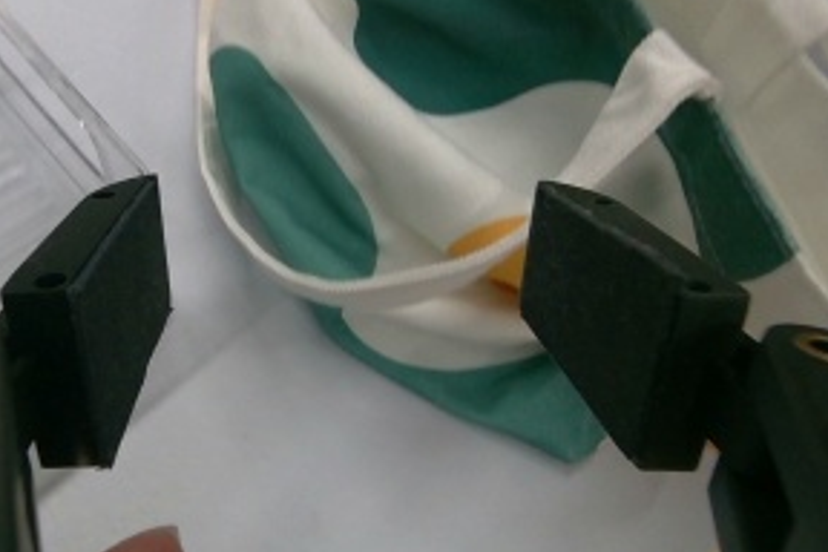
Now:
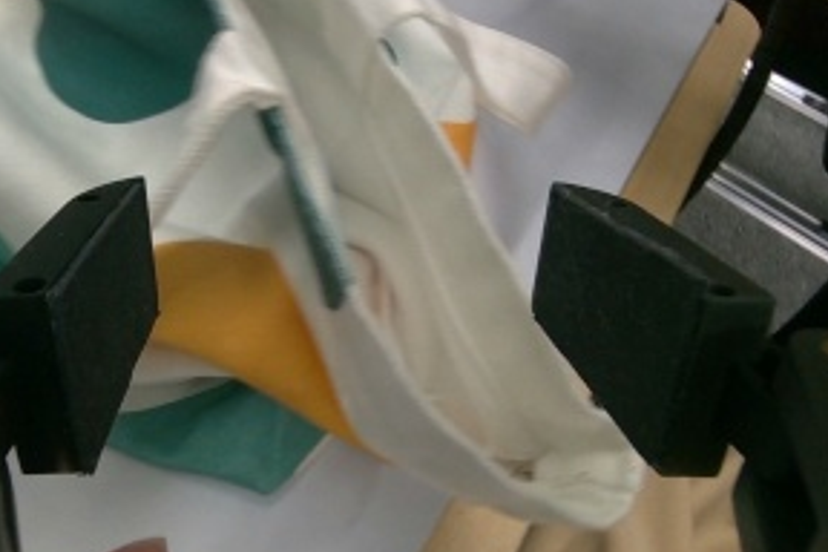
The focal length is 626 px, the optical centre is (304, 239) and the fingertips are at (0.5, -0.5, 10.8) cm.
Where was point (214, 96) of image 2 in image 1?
[664, 83]
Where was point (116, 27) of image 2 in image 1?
[451, 33]
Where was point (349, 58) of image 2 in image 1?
[735, 66]
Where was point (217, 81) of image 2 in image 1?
[661, 71]
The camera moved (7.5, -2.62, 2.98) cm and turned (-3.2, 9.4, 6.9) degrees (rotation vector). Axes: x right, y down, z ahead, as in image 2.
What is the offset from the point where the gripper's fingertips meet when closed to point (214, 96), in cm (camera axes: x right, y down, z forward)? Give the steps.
In image 1: (664, 83)
Lens distortion: small
Without the rotation = (664, 83) rotated by (3.2, -9.4, -6.9) degrees = (521, 24)
Disparity in x = 521 − 214 = 307 px
Pixels from centre = 521 − 304 = 217 px
Depth = (focal length × move right − pixels from centre × move ahead) ÷ disparity = (626 × 7.5 − 217 × 2.98) ÷ 307 = (4695 − 646.66) ÷ 307 = 4048.34 ÷ 307 = 13.2 cm
Right of the camera = (x − centre x) × depth ÷ focal length = (214 − 304) × 13.2 ÷ 626 = -1.9 cm
Down from the camera = (y − centre y) × depth ÷ focal length = (96 − 239) × 13.2 ÷ 626 = -3.0 cm
From the fingertips = (right, down, depth) − fingertips = (-1.9, -3.0, 13.2) − (0.5, -0.5, 10.8) = (-2.4, -2.5, 2.4) cm
Between the fingers? no
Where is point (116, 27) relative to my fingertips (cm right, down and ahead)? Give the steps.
In image 1: (451, 33)
Lens distortion: small
Without the rotation = (451, 33) rotated by (3.2, -9.4, -6.9) degrees = (320, -12)
Disparity in x = 320 − 116 = 204 px
Pixels from centre = 320 − 304 = 16 px
Depth = (focal length × move right − pixels from centre × move ahead) ÷ disparity = (626 × 7.5 − 16 × 2.98) ÷ 204 = (4695 − 47.68) ÷ 204 = 4647.32 ÷ 204 = 22.8 cm
Right of the camera = (x − centre x) × depth ÷ focal length = (116 − 304) × 22.8 ÷ 626 = -6.8 cm
Down from the camera = (y − centre y) × depth ÷ focal length = (27 − 239) × 22.8 ÷ 626 = -7.7 cm
From the fingertips = (right, down, depth) − fingertips = (-6.8, -7.7, 22.8) − (0.5, -0.5, 10.8) = (-7.3, -7.2, 12.0) cm
Between the fingers? no
